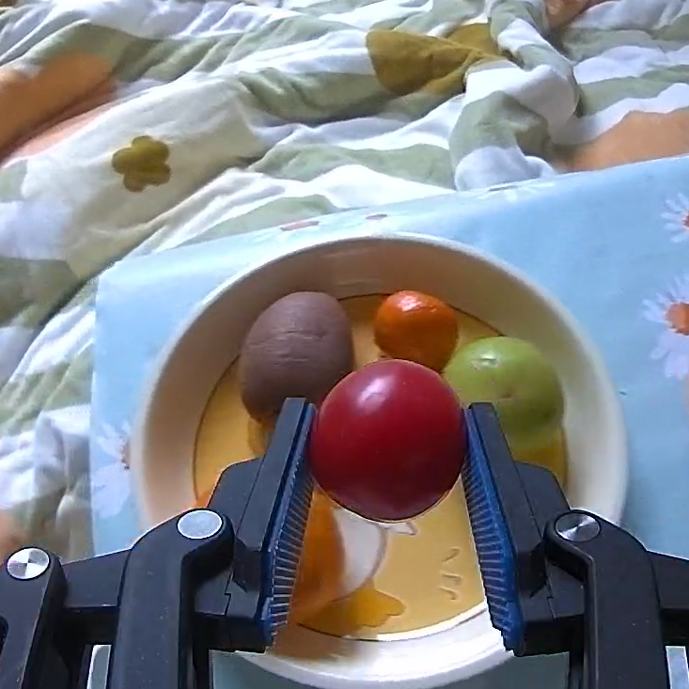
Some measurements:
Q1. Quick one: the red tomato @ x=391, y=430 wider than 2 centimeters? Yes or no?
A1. yes

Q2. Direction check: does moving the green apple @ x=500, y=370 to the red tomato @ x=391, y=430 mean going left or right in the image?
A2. left

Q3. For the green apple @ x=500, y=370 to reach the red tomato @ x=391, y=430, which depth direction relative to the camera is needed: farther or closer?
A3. closer

